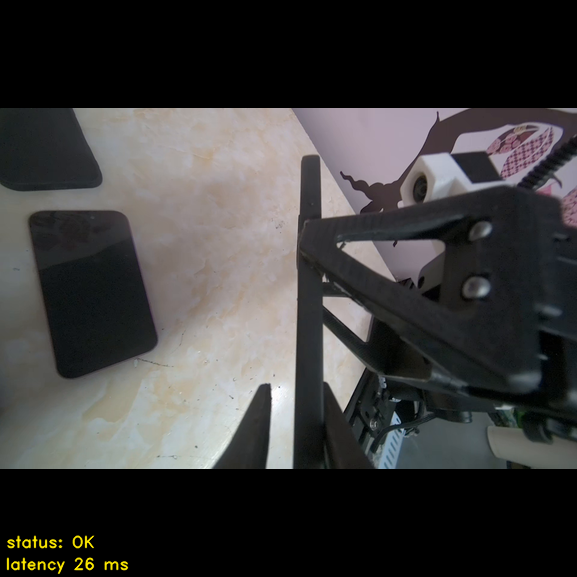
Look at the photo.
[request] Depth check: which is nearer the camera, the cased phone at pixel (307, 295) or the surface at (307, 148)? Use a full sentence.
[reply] Weighing the cased phone at pixel (307, 295) against the surface at (307, 148) for camera distance, the nearer is the cased phone at pixel (307, 295).
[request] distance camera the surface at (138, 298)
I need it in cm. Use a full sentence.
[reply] From the viewpoint of this photo, the surface at (138, 298) is 20.7cm away.
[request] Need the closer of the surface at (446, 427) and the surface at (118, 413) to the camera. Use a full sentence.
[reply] Comparing how far the surface at (446, 427) and the surface at (118, 413) are from the camera, the nearer is the surface at (118, 413).
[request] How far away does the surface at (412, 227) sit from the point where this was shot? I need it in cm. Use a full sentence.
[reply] The surface at (412, 227) is at a depth of 7.8cm.
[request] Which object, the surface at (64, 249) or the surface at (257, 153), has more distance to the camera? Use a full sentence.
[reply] Ranking the surface at (64, 249) and the surface at (257, 153) by depth, the farther comes out as the surface at (257, 153).
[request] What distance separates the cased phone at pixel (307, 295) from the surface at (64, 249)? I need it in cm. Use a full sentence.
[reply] A straight line from the cased phone at pixel (307, 295) to the surface at (64, 249) would be 24.4cm long.
